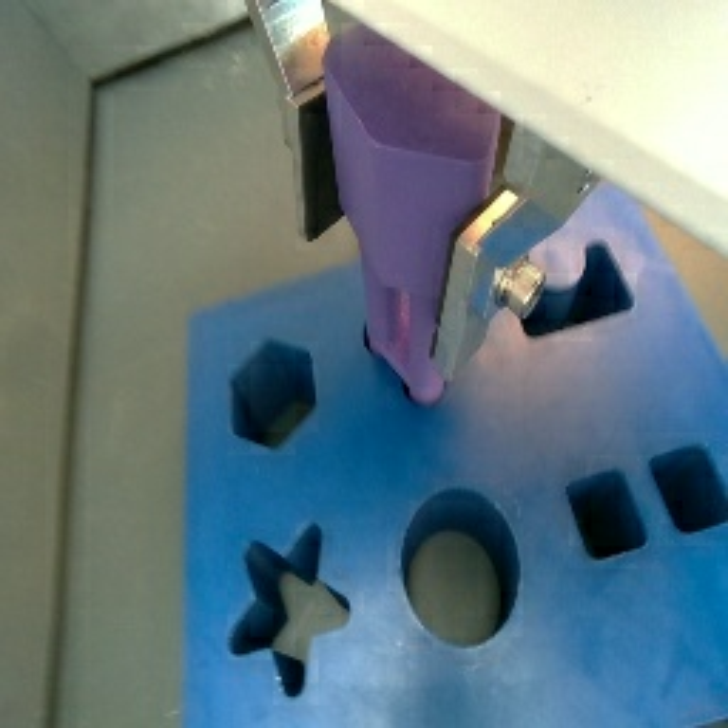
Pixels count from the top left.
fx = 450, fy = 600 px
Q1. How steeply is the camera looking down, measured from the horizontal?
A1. 59 degrees

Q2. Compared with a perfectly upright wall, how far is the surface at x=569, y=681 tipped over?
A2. 89 degrees

